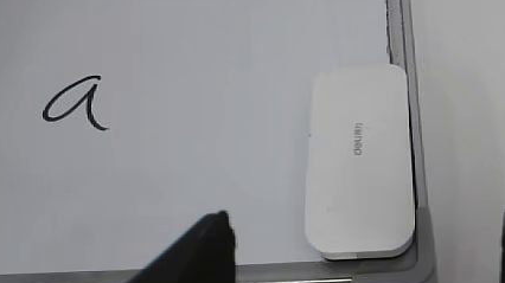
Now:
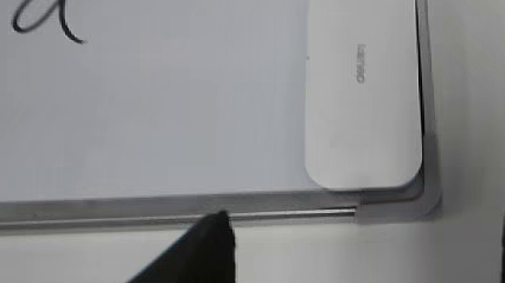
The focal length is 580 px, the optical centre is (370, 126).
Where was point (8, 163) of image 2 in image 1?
[21, 238]
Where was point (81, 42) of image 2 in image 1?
[104, 129]
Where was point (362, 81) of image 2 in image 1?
[359, 154]
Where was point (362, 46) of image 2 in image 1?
[359, 124]
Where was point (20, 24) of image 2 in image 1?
[50, 114]
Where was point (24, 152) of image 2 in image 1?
[37, 227]
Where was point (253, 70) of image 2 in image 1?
[259, 153]
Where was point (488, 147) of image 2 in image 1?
[480, 223]
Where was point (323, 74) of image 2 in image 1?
[323, 150]
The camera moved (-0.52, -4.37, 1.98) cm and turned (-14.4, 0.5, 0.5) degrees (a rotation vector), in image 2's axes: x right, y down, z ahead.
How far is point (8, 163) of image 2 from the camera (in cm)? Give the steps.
Match in image 1: (21, 238)
Lens distortion: small
With the camera's turn undone = (21, 238) rotated by (14.4, -0.5, -0.5) degrees = (20, 94)
Disparity in y = 94 - 163 = -69 px
Pixels from centre = 94 - 126 = -32 px
Depth = (focal length * move down - pixels from centre * move ahead) / disparity = (580 * (-4.37) - (-32) * 1.98) / (-69) = (-2534.6 - (-63.36)) / (-69) = -2471.24 / (-69) = 35.8 cm
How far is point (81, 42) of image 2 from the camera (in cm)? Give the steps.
Match in image 1: (104, 129)
Lens distortion: small
With the camera's turn undone = (104, 129) rotated by (14.4, -0.5, -0.5) degrees = (89, -18)
Disparity in y = -18 - 42 = -60 px
Pixels from centre = -18 - 126 = -144 px
Depth = (focal length * move down - pixels from centre * move ahead) / disparity = (580 * (-4.37) - (-144) * 1.98) / (-60) = (-2534.6 - (-285.12)) / (-60) = -2249.48 / (-60) = 37.5 cm
